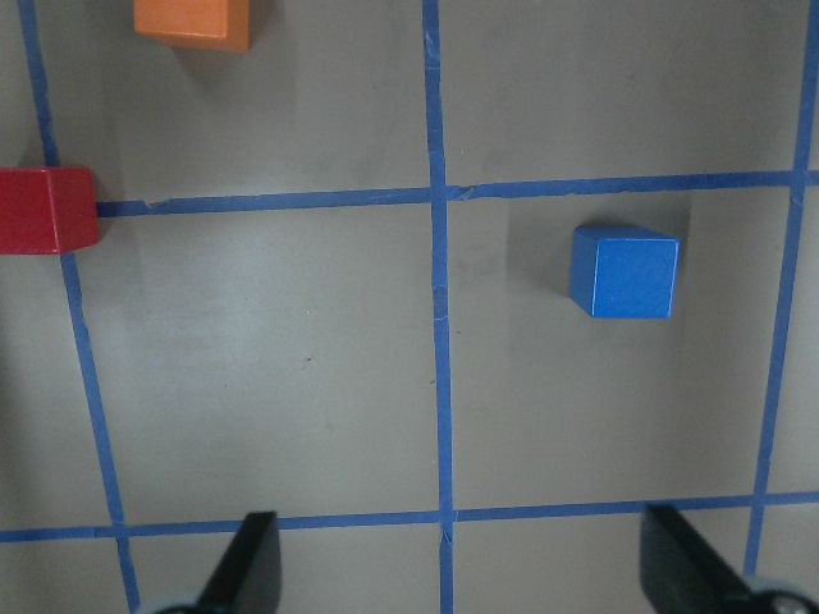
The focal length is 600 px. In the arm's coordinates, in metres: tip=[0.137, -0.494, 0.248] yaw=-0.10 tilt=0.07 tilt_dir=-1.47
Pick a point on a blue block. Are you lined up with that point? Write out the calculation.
Blue block: pixel (623, 265)
Going straight down, the gripper lands at: (424, 324)
Gap right in the picture ≈ 0.116 m
Gap up in the picture ≈ 0.044 m
Picture right, in the arm's axes = (cos(yaw), sin(yaw)) = (cos(-0.10), sin(-0.10)) = (0.995, -0.100)
Picture up, in the arm's axes = (-sin(yaw), cos(yaw)) = (0.100, 0.995)
Move = gap right × picture right + gap up × picture up = 0.116 × (0.995, -0.100) + 0.044 × (0.100, 0.995) = (0.120, 0.032) m
Goal = tip + move = (0.137, -0.494) + (0.120, 0.032) = (0.257, -0.462) m
Length of the move = √(0.120² + 0.032²) = 0.124 m
Lined up (within 0.02 m)? 0.124 ≥ 0.02, so no
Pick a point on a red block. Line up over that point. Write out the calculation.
Red block: pixel (46, 204)
Going straight down, the gripper lands at: (424, 324)
Gap right in the picture ≈ -0.215 m
Gap up in the picture ≈ 0.087 m
Picture right, in the arm's axes = (cos(yaw), sin(yaw)) = (cos(-0.10), sin(-0.10)) = (0.995, -0.100)
Picture up, in the arm's axes = (-sin(yaw), cos(yaw)) = (0.100, 0.995)
Move = gap right × picture right + gap up × picture up = -0.215 × (0.995, -0.100) + 0.087 × (0.100, 0.995) = (-0.205, 0.108) m
Goal = tip + move = (0.137, -0.494) + (-0.205, 0.108) = (-0.068, -0.386) m
Length of the move = √((-0.205)² + 0.108²) = 0.232 m
Already lined up (within 0.02 m)? 0.232 ≥ 0.02, so no
